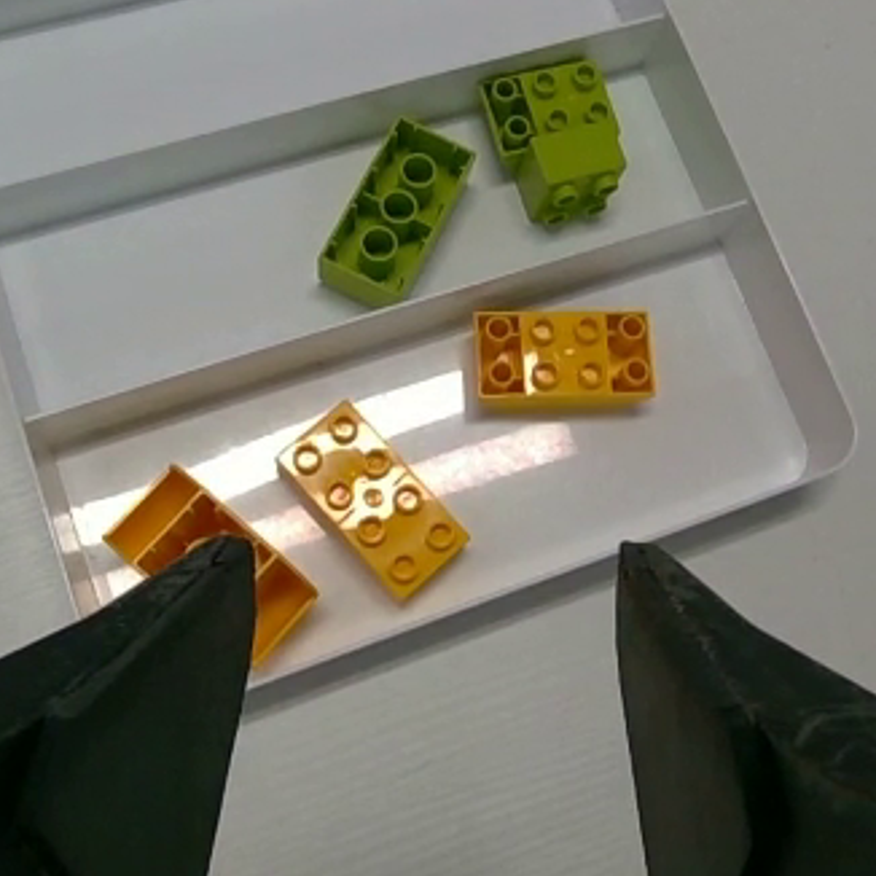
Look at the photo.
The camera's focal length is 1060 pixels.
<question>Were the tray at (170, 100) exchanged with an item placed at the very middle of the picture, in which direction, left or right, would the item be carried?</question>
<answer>left</answer>
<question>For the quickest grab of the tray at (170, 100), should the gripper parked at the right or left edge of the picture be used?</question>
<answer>left</answer>
